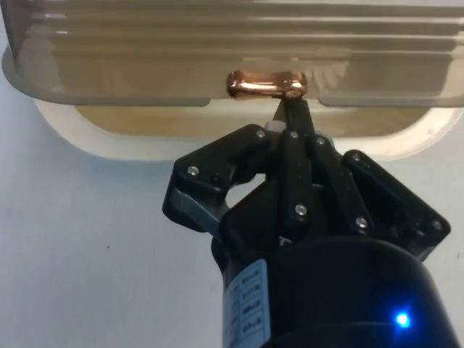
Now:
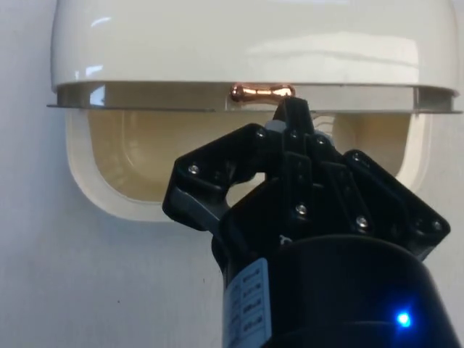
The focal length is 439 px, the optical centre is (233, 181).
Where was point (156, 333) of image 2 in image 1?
[150, 280]
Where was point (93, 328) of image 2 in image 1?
[81, 275]
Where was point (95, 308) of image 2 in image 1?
[82, 254]
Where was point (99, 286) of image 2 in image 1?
[85, 231]
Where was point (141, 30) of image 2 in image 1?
out of view
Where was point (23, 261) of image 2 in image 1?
out of view
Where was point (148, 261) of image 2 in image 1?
[138, 204]
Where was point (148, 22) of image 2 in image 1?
out of view
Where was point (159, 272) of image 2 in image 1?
[151, 217]
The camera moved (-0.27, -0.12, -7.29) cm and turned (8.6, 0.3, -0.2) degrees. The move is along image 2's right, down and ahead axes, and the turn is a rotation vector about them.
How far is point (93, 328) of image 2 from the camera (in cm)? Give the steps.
Match in image 1: (81, 275)
Lens distortion: small
With the camera's turn undone = (81, 275) rotated by (-8.6, -0.3, 0.2) degrees = (71, 346)
Disparity in x = 71 − 93 = -22 px
Pixels from centre = 71 − 233 = -162 px
Depth = (focal length × move right − pixels from centre × move ahead) ÷ disparity = (439 × (-0.27) − (-162) × (-7.29)) ÷ (-22) = (-118.53 − 1180.98) ÷ (-22) = -1299.51 ÷ (-22) = 59.1 cm
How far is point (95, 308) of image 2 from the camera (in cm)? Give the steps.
Match in image 1: (82, 254)
Lens distortion: small
With the camera's turn undone = (82, 254) rotated by (-8.6, -0.3, 0.2) degrees = (73, 324)
Disparity in x = 73 − 95 = -22 px
Pixels from centre = 73 − 233 = -160 px
Depth = (focal length × move right − pixels from centre × move ahead) ÷ disparity = (439 × (-0.27) − (-160) × (-7.29)) ÷ (-22) = (-118.53 − 1166.4) ÷ (-22) = -1284.93 ÷ (-22) = 58.4 cm
